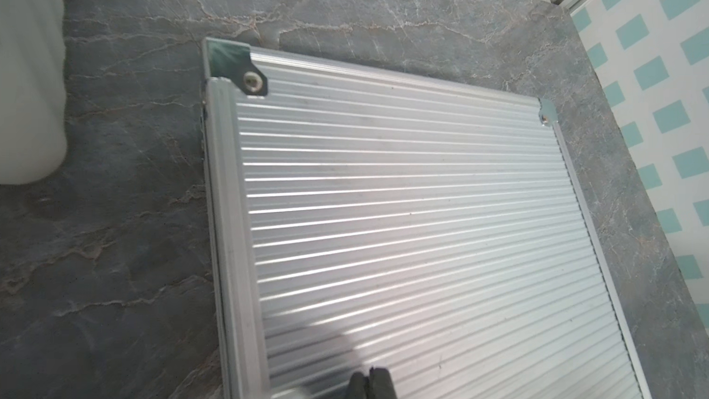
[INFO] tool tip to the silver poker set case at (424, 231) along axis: 5 centimetres
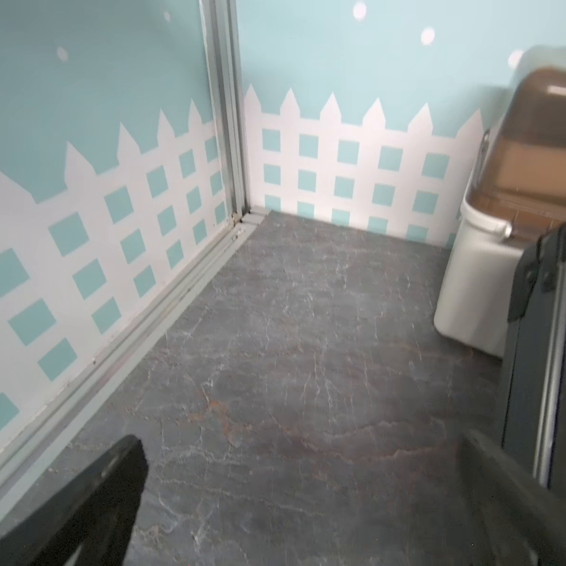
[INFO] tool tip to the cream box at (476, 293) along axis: 17 centimetres
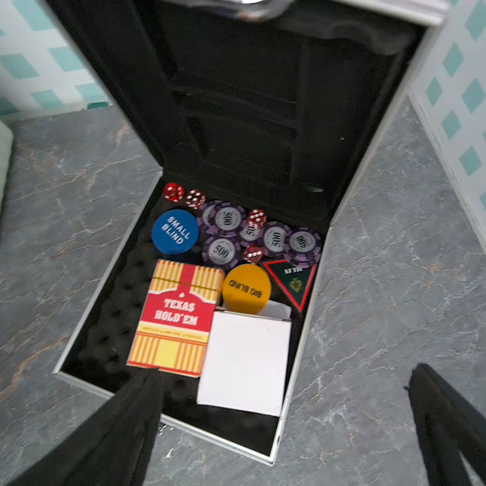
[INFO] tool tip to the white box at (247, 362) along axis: 11 centimetres
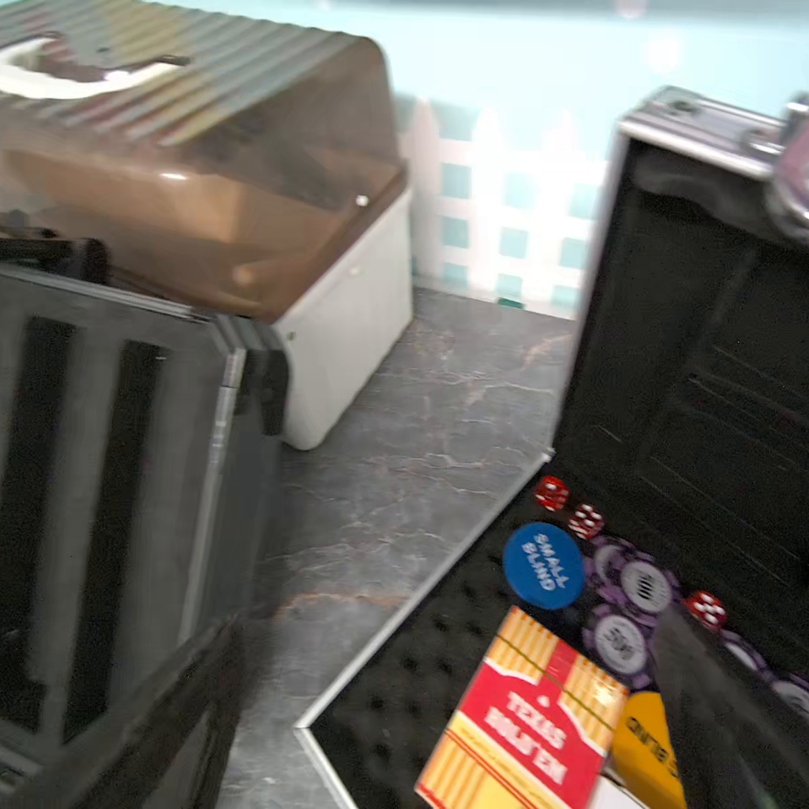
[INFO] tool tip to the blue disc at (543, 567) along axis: 14 centimetres
